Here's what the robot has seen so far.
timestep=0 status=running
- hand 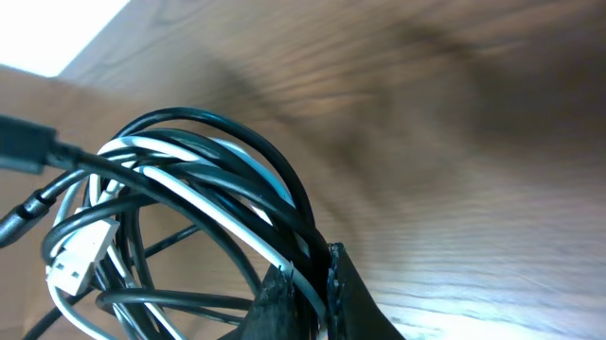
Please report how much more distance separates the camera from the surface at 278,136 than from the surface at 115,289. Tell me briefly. Around 185 millimeters deeper.
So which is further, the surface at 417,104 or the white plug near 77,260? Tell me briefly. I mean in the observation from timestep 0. Farther: the surface at 417,104
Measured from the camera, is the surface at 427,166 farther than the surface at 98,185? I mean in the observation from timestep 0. yes
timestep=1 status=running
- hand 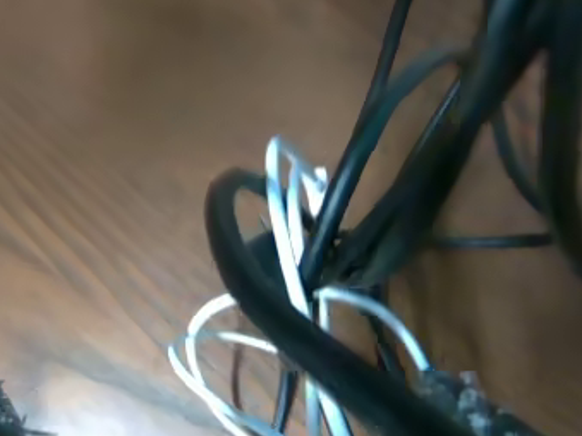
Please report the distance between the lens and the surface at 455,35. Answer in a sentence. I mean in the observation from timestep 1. It's about 295 millimeters away.
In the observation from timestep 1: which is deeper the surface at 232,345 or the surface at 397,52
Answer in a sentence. The surface at 397,52 is more distant.
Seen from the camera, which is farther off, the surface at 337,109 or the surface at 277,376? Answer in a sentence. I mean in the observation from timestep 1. The surface at 337,109 lies farther out.
